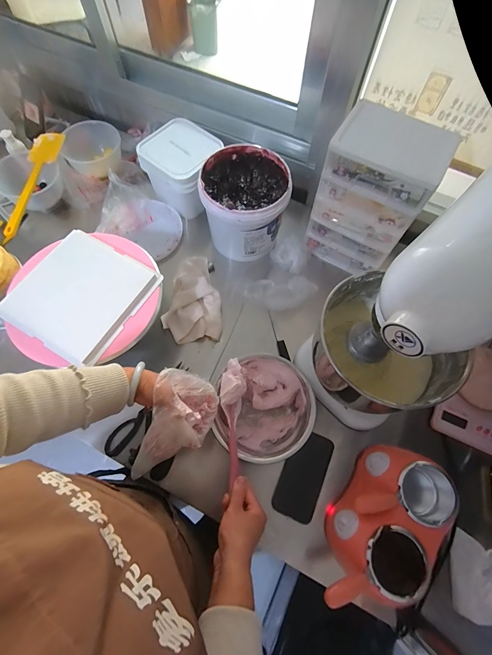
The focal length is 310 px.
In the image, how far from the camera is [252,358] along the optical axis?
0.620m

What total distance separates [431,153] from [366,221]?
0.158 metres

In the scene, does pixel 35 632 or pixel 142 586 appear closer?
pixel 35 632

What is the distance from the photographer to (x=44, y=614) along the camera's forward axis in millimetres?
219

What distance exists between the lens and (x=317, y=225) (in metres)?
0.721

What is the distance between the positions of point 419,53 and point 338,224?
306 mm

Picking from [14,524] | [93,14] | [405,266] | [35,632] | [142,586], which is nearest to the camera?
[35,632]

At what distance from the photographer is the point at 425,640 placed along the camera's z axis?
1.525 ft

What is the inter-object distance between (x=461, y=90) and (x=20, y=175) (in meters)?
0.988

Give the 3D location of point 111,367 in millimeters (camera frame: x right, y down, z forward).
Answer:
(-219, 66, 504)

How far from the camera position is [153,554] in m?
0.311

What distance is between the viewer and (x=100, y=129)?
2.724 ft

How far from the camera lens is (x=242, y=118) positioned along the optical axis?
2.563 ft

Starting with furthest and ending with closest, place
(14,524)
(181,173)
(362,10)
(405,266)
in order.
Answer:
(181,173) > (362,10) > (405,266) > (14,524)

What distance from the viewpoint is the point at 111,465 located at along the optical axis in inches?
24.64

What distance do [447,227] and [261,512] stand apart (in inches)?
18.38

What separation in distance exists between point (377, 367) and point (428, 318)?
25.5 cm

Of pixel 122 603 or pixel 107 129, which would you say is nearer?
pixel 122 603

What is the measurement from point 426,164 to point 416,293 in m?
0.338

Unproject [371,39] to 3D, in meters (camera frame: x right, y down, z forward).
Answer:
(0.219, -0.499, 0.535)

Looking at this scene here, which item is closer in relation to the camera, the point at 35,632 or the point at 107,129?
the point at 35,632

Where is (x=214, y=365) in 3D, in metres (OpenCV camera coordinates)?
(-0.069, 0.084, 0.683)

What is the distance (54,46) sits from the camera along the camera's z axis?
90.3cm
